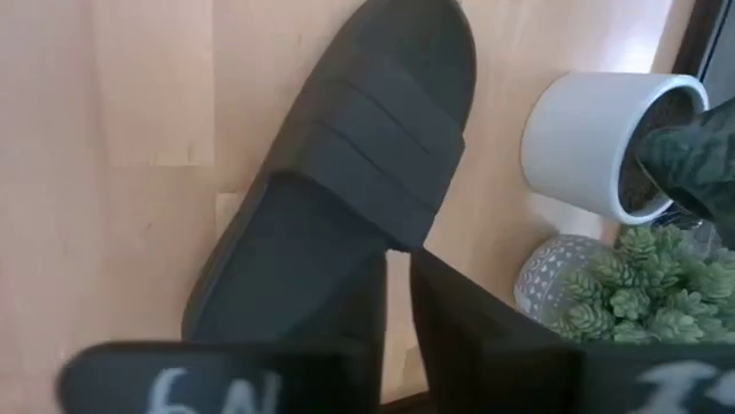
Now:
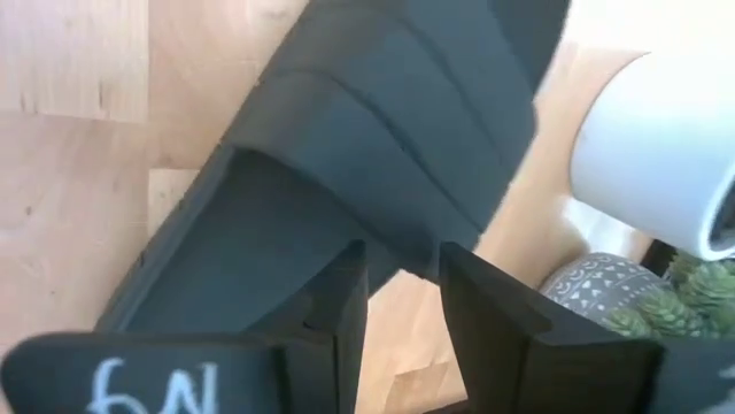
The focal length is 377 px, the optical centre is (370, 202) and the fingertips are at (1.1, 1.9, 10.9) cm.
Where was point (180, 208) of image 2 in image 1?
[239, 215]
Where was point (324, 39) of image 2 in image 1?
[317, 106]
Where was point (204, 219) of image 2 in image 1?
[253, 226]
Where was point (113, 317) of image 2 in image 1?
[194, 305]
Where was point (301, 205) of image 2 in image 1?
[316, 207]
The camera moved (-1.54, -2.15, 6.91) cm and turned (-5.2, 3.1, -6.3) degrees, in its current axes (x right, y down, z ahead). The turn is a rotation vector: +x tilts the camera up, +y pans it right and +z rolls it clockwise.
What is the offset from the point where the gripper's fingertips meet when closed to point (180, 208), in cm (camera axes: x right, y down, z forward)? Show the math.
In image 1: (239, 215)
Lens distortion: small
Without the rotation = (239, 215) rotated by (5.2, -3.1, 6.3) degrees = (217, 165)
Parallax in y = 165 - 208 = -43 px
Pixels from centre = 165 - 202 = -37 px
Depth = (focal length * move down - pixels from centre * move ahead) / parallax = (377 * (-2.15) - (-37) * 6.91) / (-43) = (-810.55 - (-255.67)) / (-43) = -554.88 / (-43) = 12.9 cm
Right of the camera = (x - centre x) * depth / focal length = (180 - 370) * 12.9 / 377 = -6.5 cm
Down from the camera = (y - centre y) * depth / focal length = (208 - 202) * 12.9 / 377 = 0.2 cm
Offset = (right, down, depth) - fingertips = (-6.5, 0.2, 12.9) - (1.1, 1.9, 10.9) = (-7.6, -1.7, 2.0) cm
Between the fingers? no
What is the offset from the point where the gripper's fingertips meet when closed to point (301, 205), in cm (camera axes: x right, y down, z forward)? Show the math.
In image 1: (316, 207)
Lens distortion: small
Without the rotation = (316, 207) rotated by (5.2, -3.1, 6.3) degrees = (296, 165)
Parallax in y = 165 - 205 = -40 px
Pixels from centre = 165 - 202 = -37 px
Depth = (focal length * move down - pixels from centre * move ahead) / parallax = (377 * (-2.15) - (-37) * 6.91) / (-40) = (-810.55 - (-255.67)) / (-40) = -554.88 / (-40) = 13.9 cm
Right of the camera = (x - centre x) * depth / focal length = (301 - 370) * 13.9 / 377 = -2.5 cm
Down from the camera = (y - centre y) * depth / focal length = (205 - 202) * 13.9 / 377 = 0.1 cm
Offset = (right, down, depth) - fingertips = (-2.5, 0.1, 13.9) - (1.1, 1.9, 10.9) = (-3.6, -1.8, 3.0) cm
Between the fingers? no
